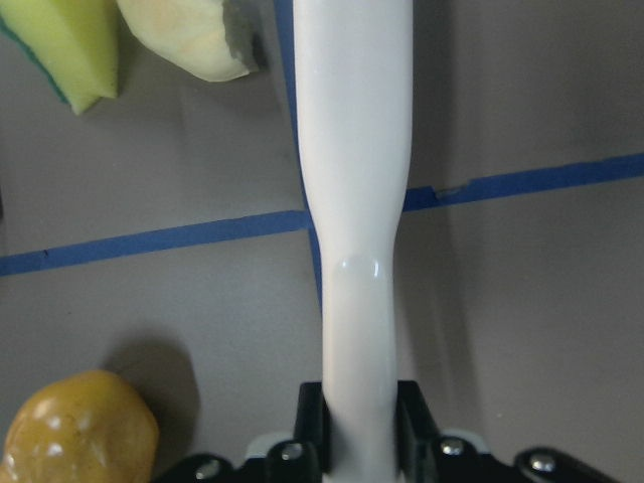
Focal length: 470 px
Which one is more distant from the lens: the spot at pixel (x=376, y=370) or the spot at pixel (x=261, y=408)? Return JSON.
Answer:
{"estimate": "spot at pixel (x=261, y=408)"}
Find the depth of the spot at pixel (x=75, y=94). Answer in centimeters. Return JSON.
Answer:
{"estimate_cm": 21.5}
how far away is the spot at pixel (x=75, y=94) from the spot at pixel (x=512, y=293)
Answer in centimeters. Return JSON.
Answer:
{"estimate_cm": 21.9}
Can you tell how far the spot at pixel (x=99, y=82) is from the camera, in centimeters? Return JSON.
Answer:
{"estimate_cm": 20.9}
Depth estimate for the spot at pixel (x=368, y=204), please. Answer in centimeters. Return JSON.
Answer:
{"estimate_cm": 15.4}
What's the spatial distance between the spot at pixel (x=368, y=204) and the spot at pixel (x=524, y=404), in centimeters? Return JSON.
Answer:
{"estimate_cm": 13.0}
What's the distance from my viewpoint to the spot at pixel (x=524, y=404), in centimeters? Return JSON.
Answer:
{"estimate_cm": 21.3}
How much distance separates the camera from the spot at pixel (x=512, y=293), in centimeters? Return JSON.
Answer:
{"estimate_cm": 21.0}
